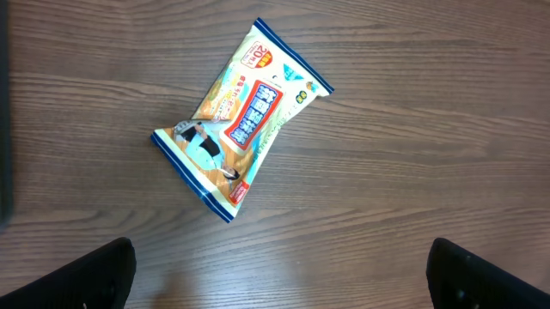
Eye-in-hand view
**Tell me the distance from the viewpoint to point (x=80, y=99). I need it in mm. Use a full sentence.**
In camera coordinates, point (x=80, y=99) has a depth of 332 millimeters.

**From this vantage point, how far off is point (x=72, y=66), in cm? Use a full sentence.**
The estimated depth of point (x=72, y=66) from the camera is 32.7 centimeters.

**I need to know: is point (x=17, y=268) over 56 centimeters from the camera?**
No

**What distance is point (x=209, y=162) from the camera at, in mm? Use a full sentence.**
The camera sees point (x=209, y=162) at a depth of 327 millimeters.

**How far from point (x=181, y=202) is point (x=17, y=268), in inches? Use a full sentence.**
The segment joining point (x=17, y=268) and point (x=181, y=202) has a length of 8.0 inches.

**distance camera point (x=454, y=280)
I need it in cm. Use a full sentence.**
In this image, the depth of point (x=454, y=280) is roughly 7.4 centimeters.

